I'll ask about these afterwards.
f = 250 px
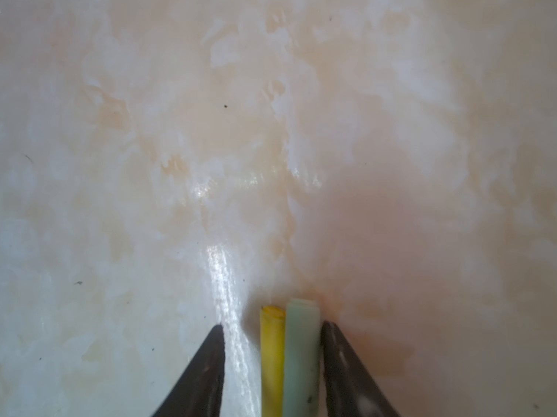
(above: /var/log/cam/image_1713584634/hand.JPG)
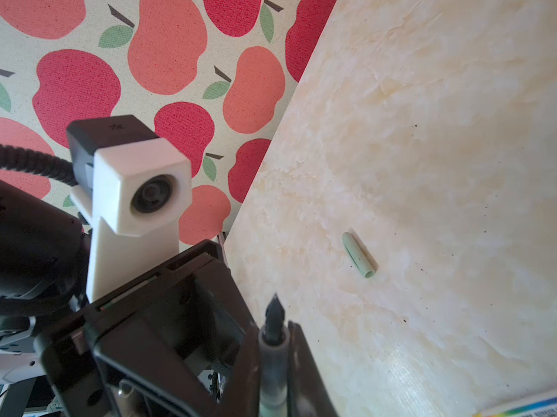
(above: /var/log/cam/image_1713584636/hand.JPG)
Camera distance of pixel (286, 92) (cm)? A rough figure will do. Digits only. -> 61
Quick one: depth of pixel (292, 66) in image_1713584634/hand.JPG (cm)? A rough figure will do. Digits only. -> 10
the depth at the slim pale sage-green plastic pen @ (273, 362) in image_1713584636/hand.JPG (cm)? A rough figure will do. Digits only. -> 8
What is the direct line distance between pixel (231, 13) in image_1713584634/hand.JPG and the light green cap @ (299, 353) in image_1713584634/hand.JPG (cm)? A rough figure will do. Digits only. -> 14
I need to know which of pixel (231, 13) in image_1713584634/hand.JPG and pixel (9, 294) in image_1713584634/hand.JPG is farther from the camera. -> pixel (9, 294) in image_1713584634/hand.JPG
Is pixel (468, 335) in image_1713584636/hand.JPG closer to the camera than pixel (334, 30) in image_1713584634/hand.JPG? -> no
